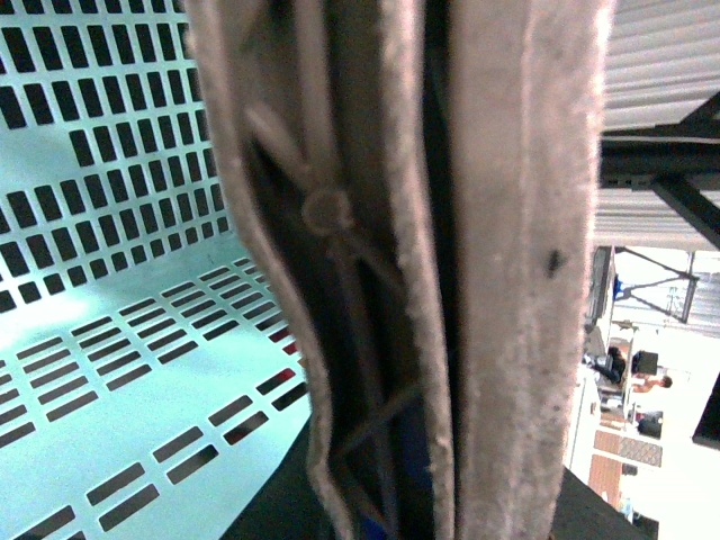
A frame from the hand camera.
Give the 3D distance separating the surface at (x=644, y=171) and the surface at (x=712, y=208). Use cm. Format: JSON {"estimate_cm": 10.7}
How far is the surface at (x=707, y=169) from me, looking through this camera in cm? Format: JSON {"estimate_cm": 64.9}
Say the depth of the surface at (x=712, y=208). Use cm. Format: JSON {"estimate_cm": 64.2}
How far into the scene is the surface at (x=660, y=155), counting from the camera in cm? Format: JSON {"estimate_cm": 68.5}
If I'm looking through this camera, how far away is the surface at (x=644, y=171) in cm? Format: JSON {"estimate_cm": 69.5}
